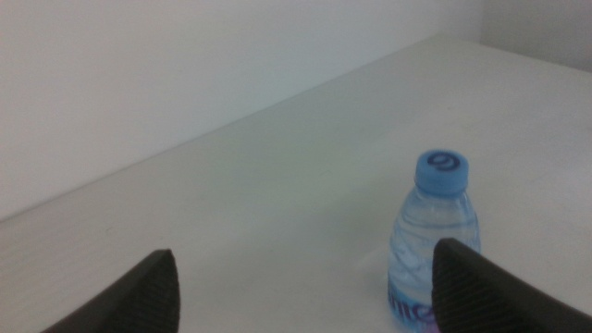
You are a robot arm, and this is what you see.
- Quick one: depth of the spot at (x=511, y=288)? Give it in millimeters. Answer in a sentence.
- The spot at (x=511, y=288) has a depth from the camera of 87 mm.
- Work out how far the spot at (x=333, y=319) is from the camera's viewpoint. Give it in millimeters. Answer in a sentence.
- The spot at (x=333, y=319) sits 373 mm from the camera.
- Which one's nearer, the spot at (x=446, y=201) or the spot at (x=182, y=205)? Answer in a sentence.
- When the spot at (x=446, y=201) and the spot at (x=182, y=205) are compared by distance to the camera, the closer is the spot at (x=446, y=201).
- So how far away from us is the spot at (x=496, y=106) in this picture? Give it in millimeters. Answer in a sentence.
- The distance between the lens and the spot at (x=496, y=106) is 628 mm.
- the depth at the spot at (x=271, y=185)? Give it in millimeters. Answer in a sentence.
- In camera coordinates, the spot at (x=271, y=185) has a depth of 563 mm.
